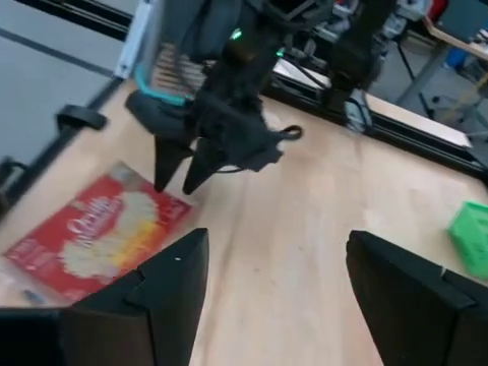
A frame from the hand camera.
Prompt: Need to know: does aligning with the popcorn bag near [113, 227] require a leftward move of the jaws? Write 1 for yes and 0 for no.
Response: 1

Prompt: Along the direction of approach, how far does the popcorn bag near [113, 227] lie ahead of the tips (centimetres)? Just the number.
Response: 21.1

